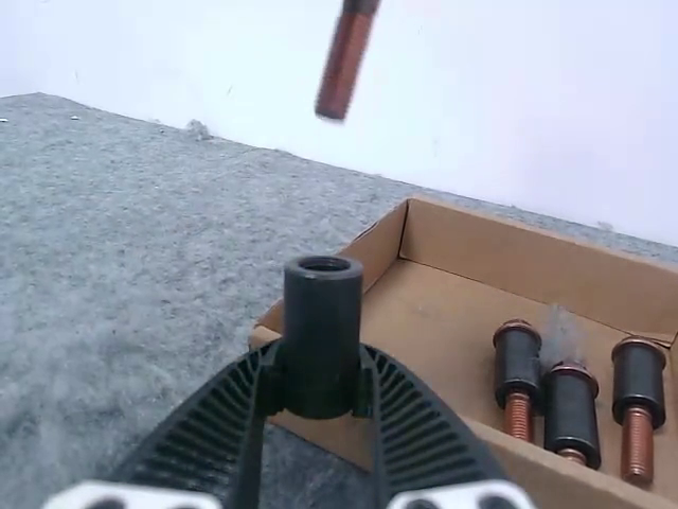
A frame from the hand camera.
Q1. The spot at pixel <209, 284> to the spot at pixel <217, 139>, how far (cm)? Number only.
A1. 29.4

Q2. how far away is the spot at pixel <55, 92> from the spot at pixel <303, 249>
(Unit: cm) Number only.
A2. 48.9

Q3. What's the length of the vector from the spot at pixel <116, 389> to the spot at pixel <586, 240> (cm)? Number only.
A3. 32.5

